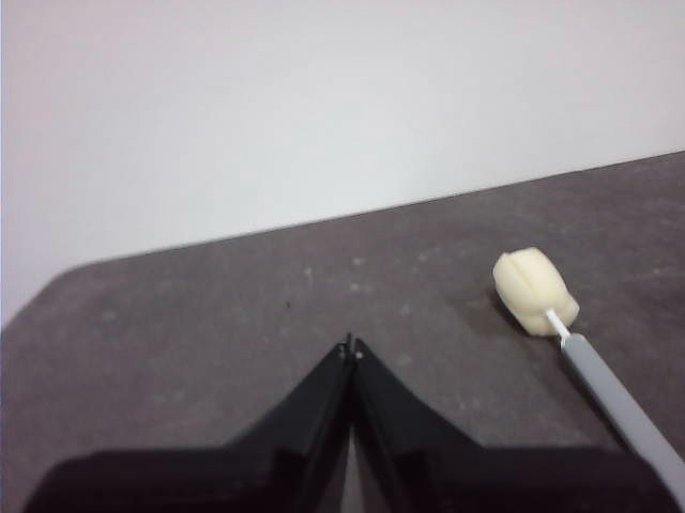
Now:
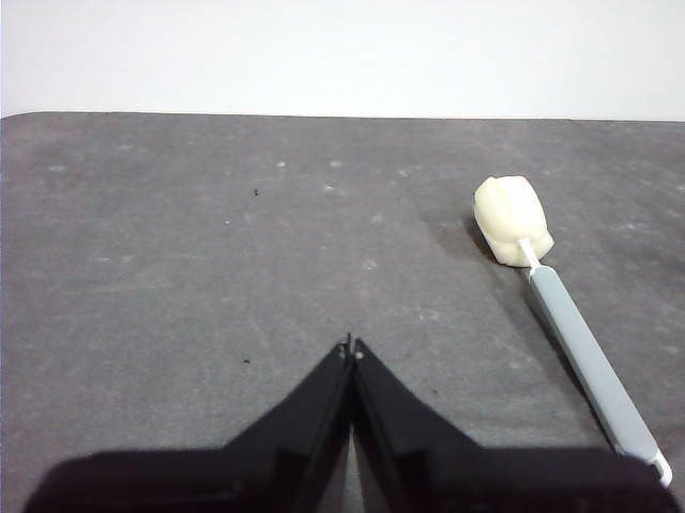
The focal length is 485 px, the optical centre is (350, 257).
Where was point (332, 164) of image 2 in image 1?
[355, 261]
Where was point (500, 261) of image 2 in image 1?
[531, 333]
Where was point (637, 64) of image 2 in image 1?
[629, 109]
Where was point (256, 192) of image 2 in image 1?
[288, 305]
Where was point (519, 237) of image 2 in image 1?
[543, 308]
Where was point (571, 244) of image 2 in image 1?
[599, 302]
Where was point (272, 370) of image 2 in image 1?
hidden
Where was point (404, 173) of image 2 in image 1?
[424, 258]
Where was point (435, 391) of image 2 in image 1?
hidden
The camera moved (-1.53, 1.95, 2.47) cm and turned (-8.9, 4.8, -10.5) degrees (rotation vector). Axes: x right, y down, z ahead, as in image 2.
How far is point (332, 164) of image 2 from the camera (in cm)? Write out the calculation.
Match in image 1: (355, 261)
Lens distortion: small
Corrected for the turn = (355, 261) rotated by (8.9, -4.8, 10.5) degrees = (320, 183)
Shift in y = 183 - 164 = 19 px
Pixels from centre = 183 - 257 = -74 px
Depth = (focal length * move down - pixels from centre * move ahead) / shift = (485 * 1.95 - (-74) * 2.47) / 19 = (945.75 - (-182.78)) / 19 = 1128.53 / 19 = 59.4 cm
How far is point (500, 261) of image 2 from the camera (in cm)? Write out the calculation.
Match in image 1: (531, 333)
Lens distortion: small
Corrected for the turn = (531, 333) rotated by (8.9, -4.8, 10.5) degrees = (474, 283)
Shift in x = 474 - 500 = -26 px
Pixels from centre = 474 - 350 = 124 px
Depth = (focal length * move right - pixels from centre * move ahead) / shift = (485 * (-1.53) - 124 * 2.47) / (-26) = (-742.05 - 306.28) / (-26) = -1048.33 / (-26) = 40.3 cm
